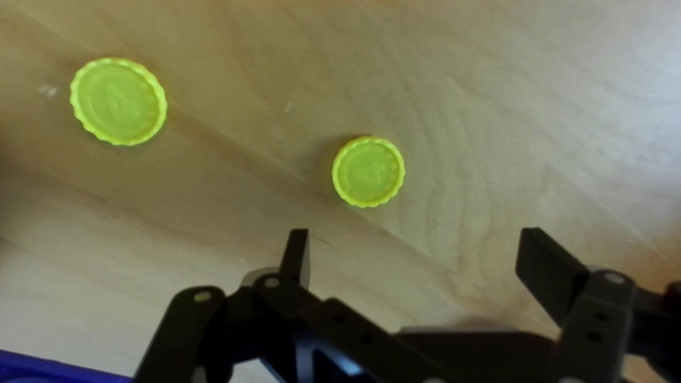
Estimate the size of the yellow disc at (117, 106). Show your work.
Real size ≈ 3.2 cm
Opposite edges: (116, 144), (120, 58)
Apparent size = √((120 − 116)² + (144 − 58)²) = 86 px
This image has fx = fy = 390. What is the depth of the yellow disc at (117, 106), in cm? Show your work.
Distance from the camera = focal length × real size / apparent size = 390 × 3.2 / 86 = 14.5 cm
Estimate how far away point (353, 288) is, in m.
0.200
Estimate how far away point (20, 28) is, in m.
0.136
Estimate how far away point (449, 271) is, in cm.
20.5
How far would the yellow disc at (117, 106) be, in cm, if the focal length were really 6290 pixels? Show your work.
Distance from the camera = focal length × real size / apparent size = 6290 × 3.2 / 86 = 234.0 cm
